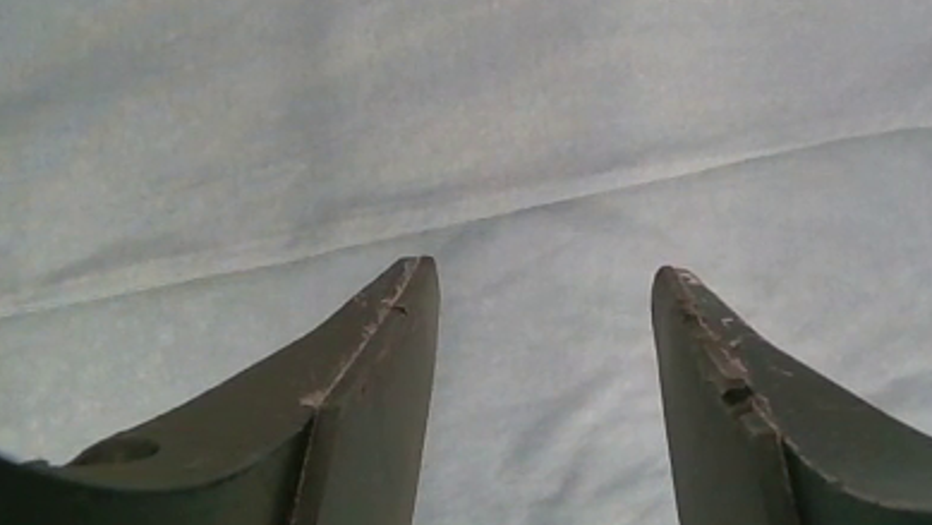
Operator: What's the distance from my viewpoint to the blue-grey cloth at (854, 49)? Answer in centimeters. Tell me briefly.
Robot: It's about 33.8 centimeters away.
Operator: does the gripper need to shift left to line up with the blue-grey cloth
Robot: no
